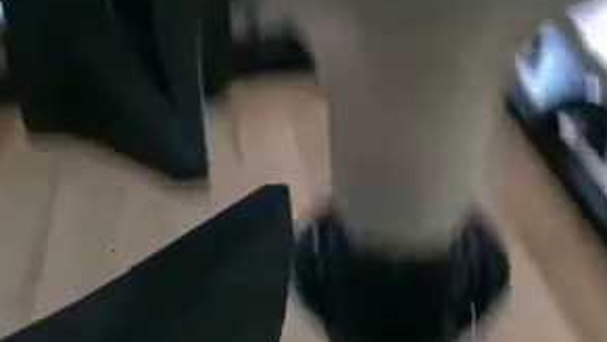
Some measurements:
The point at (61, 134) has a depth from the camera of 24.1 cm.
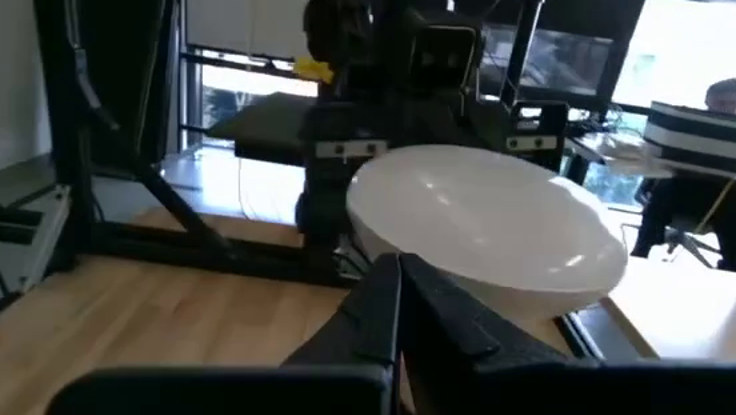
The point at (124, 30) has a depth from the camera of 251.9 cm.
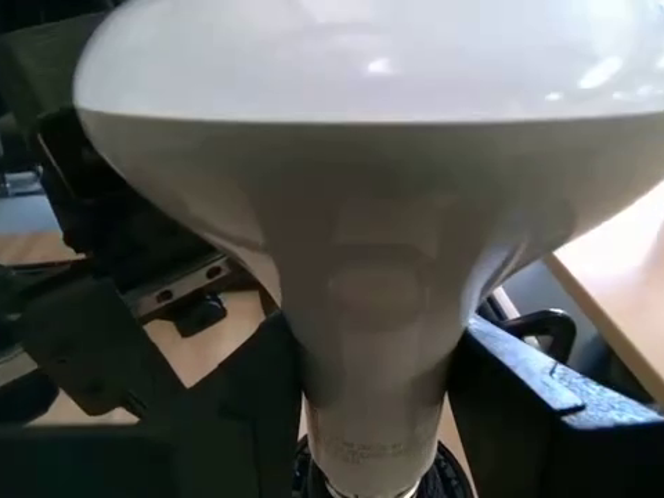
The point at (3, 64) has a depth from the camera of 12.3 cm.
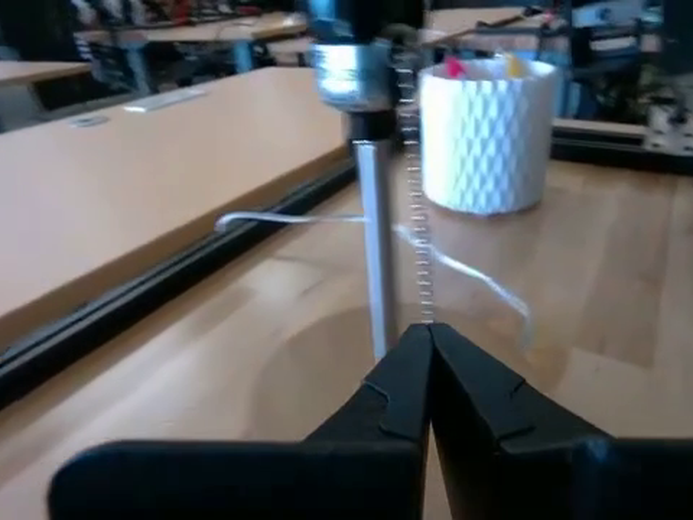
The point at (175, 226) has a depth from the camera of 52.5 cm.
